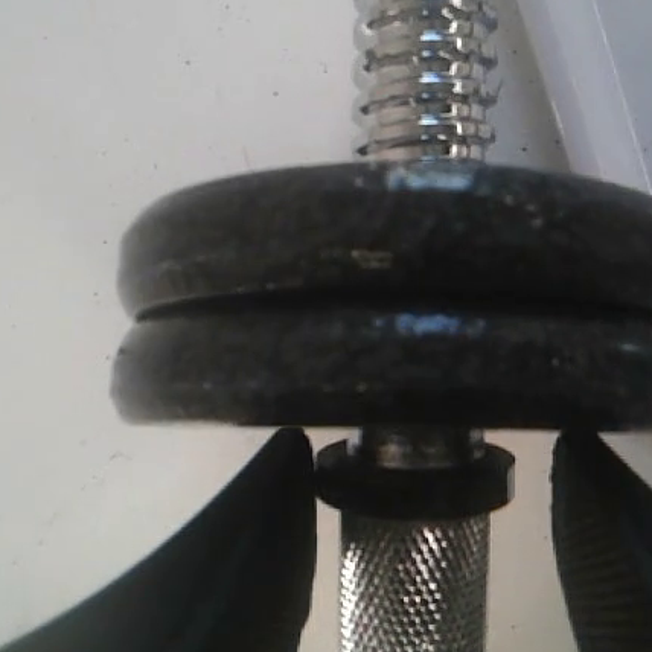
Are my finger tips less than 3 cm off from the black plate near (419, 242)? no
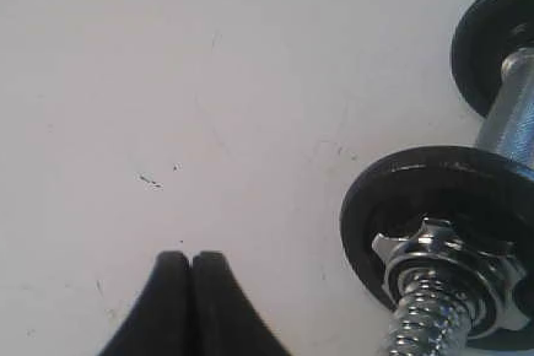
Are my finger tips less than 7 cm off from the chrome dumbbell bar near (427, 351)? no
